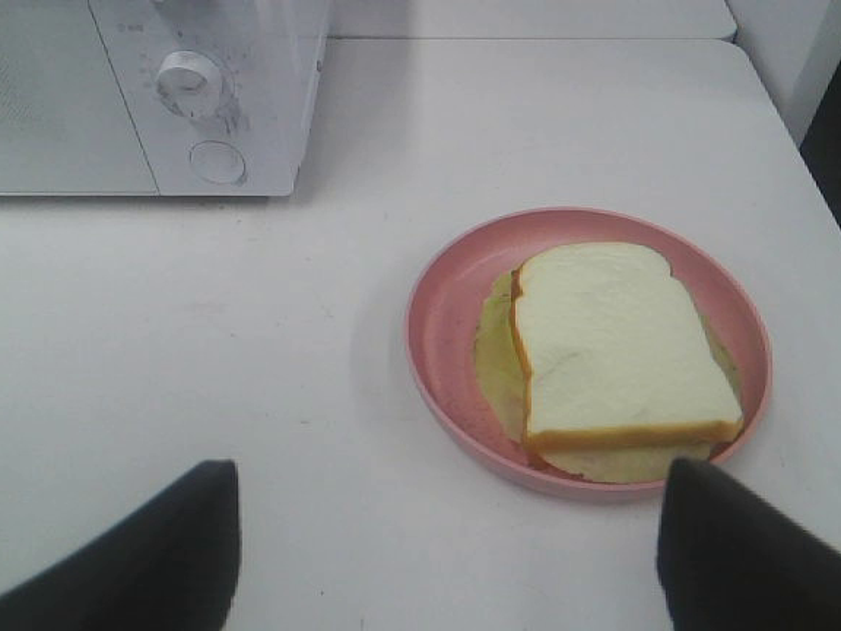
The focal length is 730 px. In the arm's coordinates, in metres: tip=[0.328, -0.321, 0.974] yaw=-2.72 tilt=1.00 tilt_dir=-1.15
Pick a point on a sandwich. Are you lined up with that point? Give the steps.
Sandwich: pixel (618, 357)
Going straight down, the gripper lands: below the image
Error right in the image ≈ 0.093 m
Error up in the image ≈ 0.165 m
Image right, in the arm's axes = (cos(yaw), sin(yaw)) = (cos(-2.72), sin(-2.72)) = (-0.912, -0.409)
Image up, in the arm's axes = (-sin(yaw), cos(yaw)) = (0.409, -0.912)
Move = error right × image right + error up × image up = 0.093 × (-0.912, -0.409) + 0.165 × (0.409, -0.912) = (-0.017, -0.189) m
Goal = tip + move = (0.328, -0.321) + (-0.017, -0.189) = (0.311, -0.510) m
Length of the move = √((-0.017)² + (-0.189)²) = 0.190 m
Lined up (within 0.02 m)? 0.190 ≥ 0.02, so no
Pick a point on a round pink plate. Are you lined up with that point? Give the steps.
Round pink plate: pixel (440, 313)
Going straight down, the gripper lands: below the image
Error right in the image ≈ 0.000 m
Error up in the image ≈ 0.227 m
Image right, in the arm's axes = (cos(yaw), sin(yaw)) = (cos(-2.72), sin(-2.72)) = (-0.912, -0.409)
Image up, in the arm's axes = (-sin(yaw), cos(yaw)) = (0.409, -0.912)
Move = error right × image right + error up × image up = 0.000 × (-0.912, -0.409) + 0.227 × (0.409, -0.912) = (0.093, -0.207) m
Goal = tip + move = (0.328, -0.321) + (0.093, -0.207) = (0.421, -0.528) m
Length of the move = √(0.093² + (-0.207)²) = 0.227 m
Lined up (within 0.02 m)? 0.227 ≥ 0.02, so no
